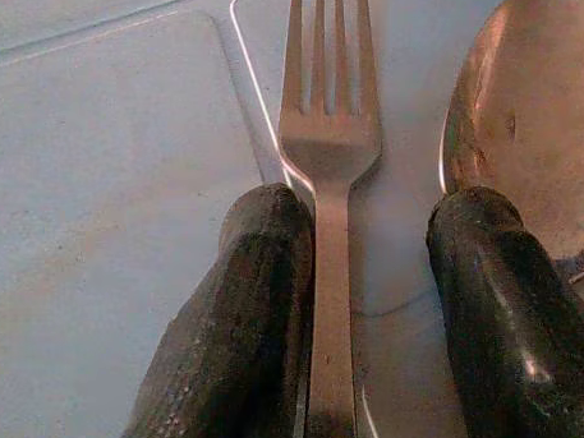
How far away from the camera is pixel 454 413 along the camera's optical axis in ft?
0.272

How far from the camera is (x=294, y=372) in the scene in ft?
0.237

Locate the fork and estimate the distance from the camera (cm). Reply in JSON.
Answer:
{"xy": [327, 127], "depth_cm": 11.1}

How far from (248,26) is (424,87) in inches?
1.83

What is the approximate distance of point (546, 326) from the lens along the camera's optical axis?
61mm

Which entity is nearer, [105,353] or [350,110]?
[105,353]

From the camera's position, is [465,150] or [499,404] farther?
[465,150]

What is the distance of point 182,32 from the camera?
0.414 ft

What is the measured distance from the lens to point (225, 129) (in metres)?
0.112

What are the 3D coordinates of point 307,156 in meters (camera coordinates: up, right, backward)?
(0.013, 0.003, -0.108)

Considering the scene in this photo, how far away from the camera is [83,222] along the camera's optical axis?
0.106 metres

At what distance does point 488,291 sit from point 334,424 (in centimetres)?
3.1

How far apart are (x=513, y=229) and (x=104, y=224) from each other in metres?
0.076

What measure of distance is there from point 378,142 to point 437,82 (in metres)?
0.023

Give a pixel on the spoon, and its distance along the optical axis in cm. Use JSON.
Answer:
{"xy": [556, 113], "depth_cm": 11.0}

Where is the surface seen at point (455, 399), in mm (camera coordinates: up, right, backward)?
(-29, 27, -84)

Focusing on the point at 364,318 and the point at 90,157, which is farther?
the point at 90,157

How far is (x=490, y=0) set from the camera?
12.9cm

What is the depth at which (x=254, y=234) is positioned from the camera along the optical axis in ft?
0.271
